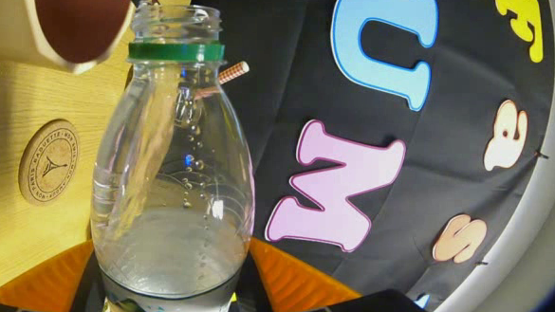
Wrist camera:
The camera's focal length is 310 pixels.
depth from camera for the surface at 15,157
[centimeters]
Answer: 17.9 cm
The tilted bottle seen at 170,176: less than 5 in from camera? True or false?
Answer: True
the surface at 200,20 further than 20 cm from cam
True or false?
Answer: False
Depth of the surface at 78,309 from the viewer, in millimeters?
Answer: 75 mm
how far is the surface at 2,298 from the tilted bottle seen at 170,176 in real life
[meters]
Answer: 0.080 m
